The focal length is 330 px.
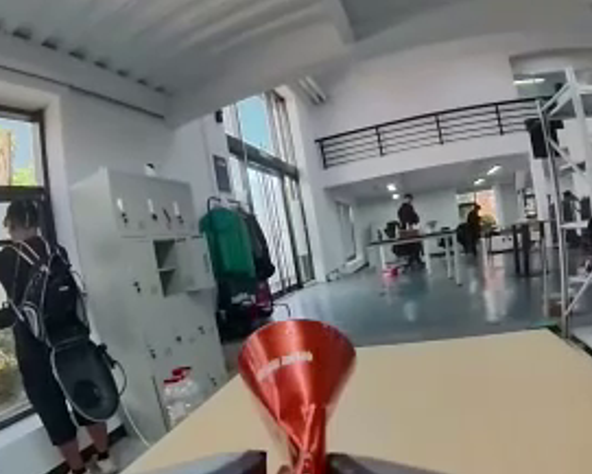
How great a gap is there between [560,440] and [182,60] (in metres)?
3.052

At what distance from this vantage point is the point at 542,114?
2036 millimetres

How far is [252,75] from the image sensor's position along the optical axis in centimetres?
264.5

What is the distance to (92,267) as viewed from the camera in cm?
193.3

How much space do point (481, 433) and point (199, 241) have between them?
2.157 metres

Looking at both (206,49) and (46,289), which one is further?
(206,49)

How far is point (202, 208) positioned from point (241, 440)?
2.962 metres

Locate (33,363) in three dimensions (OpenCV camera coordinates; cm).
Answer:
(-132.4, 58.8, 131.0)

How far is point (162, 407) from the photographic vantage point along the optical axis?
5.986 feet

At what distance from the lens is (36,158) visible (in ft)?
6.694

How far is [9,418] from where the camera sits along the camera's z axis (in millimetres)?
1482

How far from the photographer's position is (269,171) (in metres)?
4.957

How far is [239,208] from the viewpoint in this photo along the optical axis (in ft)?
11.381

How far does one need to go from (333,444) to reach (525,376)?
0.488 metres

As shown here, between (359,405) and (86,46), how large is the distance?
106.26 inches

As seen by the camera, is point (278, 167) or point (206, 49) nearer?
point (206, 49)

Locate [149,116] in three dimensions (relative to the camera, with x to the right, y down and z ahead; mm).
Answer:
(-1313, -1119, 2842)

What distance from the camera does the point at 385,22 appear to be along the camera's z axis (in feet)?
7.564

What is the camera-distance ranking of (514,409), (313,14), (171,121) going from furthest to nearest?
(171,121)
(313,14)
(514,409)

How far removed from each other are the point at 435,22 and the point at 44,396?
344.9 centimetres

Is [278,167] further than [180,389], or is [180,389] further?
[278,167]

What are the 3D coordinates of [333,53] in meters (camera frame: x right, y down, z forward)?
(0.275, -1.393, 2.394)

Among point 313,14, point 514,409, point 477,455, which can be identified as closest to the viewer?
point 477,455
